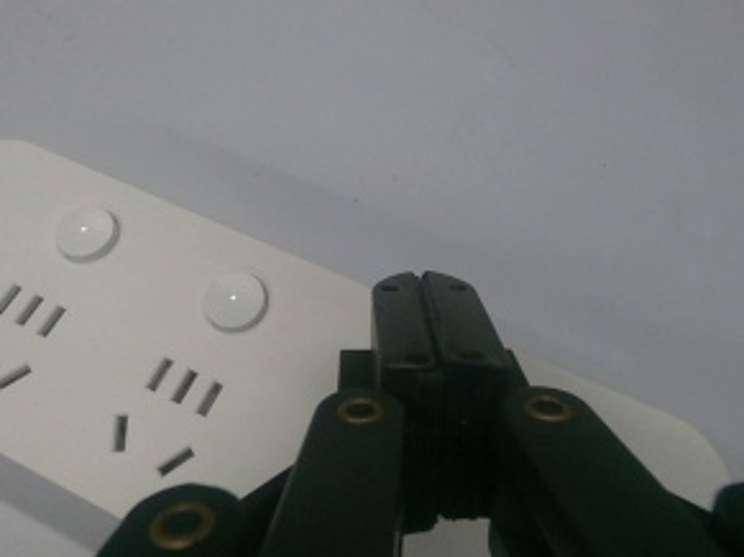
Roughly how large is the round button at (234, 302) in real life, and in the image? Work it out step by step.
Real size ≈ 1.5 cm
Edge pixels: (203, 302), (267, 302)
Size in the image = 267 − 203 = 64 px
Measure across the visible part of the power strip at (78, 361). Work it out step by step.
Real size ≈ 6.7 cm
Edge pixels: (33, 469), (149, 196)
Size in the image = √((149 − 33)² + (469 − 196)²) = 297 px
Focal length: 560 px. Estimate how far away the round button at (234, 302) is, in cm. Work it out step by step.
Depth = focal length × real size / size in the image = 560 × 1.5 / 64 = 13.1 cm
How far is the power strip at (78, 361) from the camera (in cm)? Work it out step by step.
Depth = focal length × real size / size in the image = 560 × 6.7 / 297 = 12.6 cm
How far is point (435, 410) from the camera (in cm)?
7.6
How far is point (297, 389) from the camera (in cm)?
12.0
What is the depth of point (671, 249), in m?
0.171
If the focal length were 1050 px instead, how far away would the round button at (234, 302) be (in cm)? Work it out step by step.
Depth = focal length × real size / size in the image = 1050 × 1.5 / 64 = 24.6 cm
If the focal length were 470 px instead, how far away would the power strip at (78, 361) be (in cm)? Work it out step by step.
Depth = focal length × real size / size in the image = 470 × 6.7 / 297 = 10.6 cm
